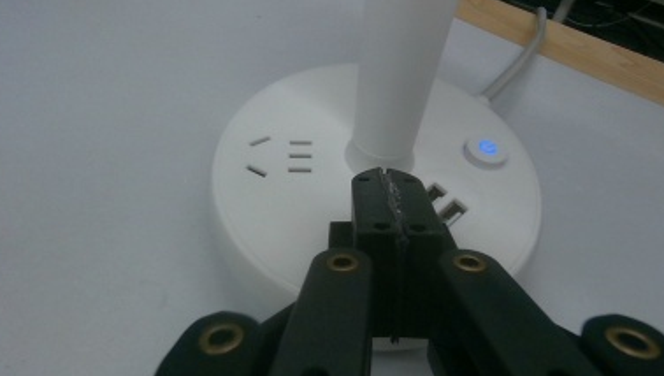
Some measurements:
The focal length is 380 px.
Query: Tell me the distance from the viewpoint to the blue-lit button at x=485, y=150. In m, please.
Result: Looks like 0.138 m.
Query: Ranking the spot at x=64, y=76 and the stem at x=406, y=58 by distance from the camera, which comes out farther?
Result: The spot at x=64, y=76 is further away.
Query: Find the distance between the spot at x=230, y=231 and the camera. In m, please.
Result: That's 0.116 m.
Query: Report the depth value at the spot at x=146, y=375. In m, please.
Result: 0.116 m from the camera.
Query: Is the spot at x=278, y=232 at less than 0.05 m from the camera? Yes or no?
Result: No.
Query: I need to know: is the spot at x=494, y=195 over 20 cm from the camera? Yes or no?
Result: No.
